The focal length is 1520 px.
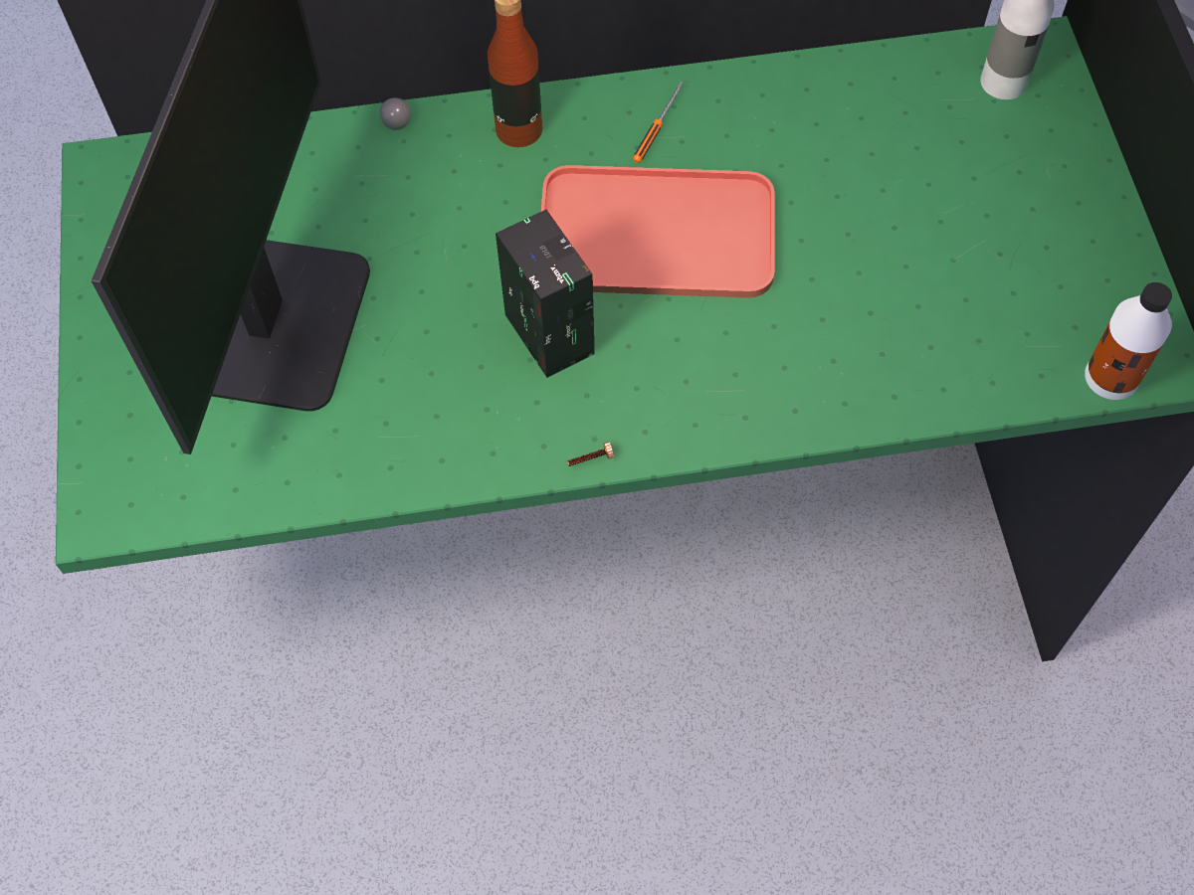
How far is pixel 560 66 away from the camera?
2.319 meters

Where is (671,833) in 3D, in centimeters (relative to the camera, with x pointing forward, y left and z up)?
(235.3, -11.4, -59.7)

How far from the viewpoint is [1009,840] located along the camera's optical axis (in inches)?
92.17

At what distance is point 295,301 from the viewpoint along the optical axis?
71.08 inches

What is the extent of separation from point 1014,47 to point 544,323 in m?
0.702

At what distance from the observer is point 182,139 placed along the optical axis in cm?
141.2

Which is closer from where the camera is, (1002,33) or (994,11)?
(1002,33)

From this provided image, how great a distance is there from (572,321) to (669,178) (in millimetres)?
304

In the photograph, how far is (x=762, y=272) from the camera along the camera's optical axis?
182.5 cm

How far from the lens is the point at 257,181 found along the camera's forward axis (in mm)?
1628

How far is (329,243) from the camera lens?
1857mm

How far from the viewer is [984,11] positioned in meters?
2.357

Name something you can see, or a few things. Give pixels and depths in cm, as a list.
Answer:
- tray [668,229]: 185.7 cm
- box [546,292]: 162.2 cm

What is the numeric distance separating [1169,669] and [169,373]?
1725mm

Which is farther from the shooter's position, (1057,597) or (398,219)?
(1057,597)

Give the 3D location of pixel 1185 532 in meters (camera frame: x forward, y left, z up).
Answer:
(2.583, -0.997, -0.144)

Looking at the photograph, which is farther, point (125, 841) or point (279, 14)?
point (125, 841)

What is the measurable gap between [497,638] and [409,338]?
845 mm
